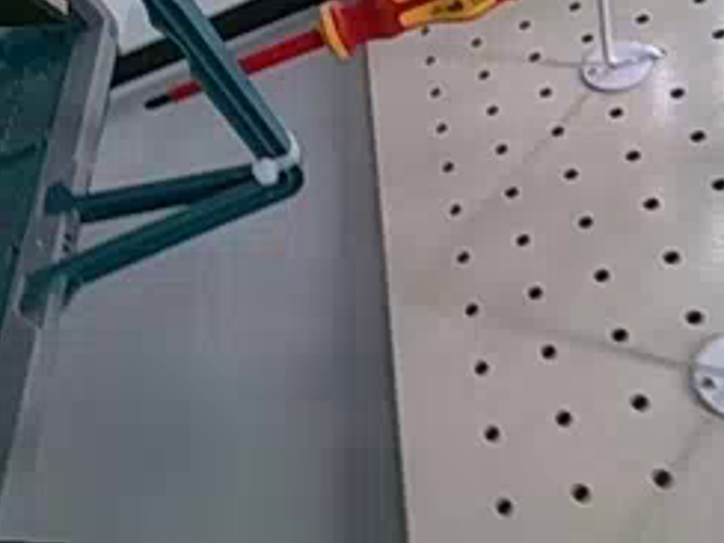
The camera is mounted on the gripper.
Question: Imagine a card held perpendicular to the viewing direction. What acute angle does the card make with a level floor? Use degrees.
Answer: approx. 39 degrees

